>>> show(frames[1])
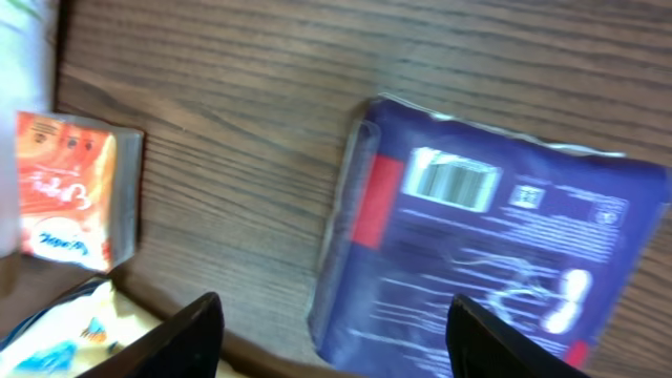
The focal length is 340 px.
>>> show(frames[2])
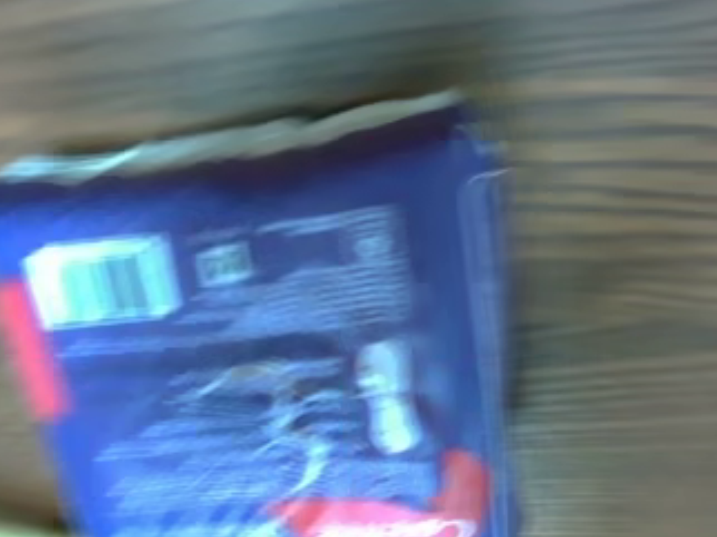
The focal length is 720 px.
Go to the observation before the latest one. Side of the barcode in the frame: right.
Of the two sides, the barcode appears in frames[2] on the left.
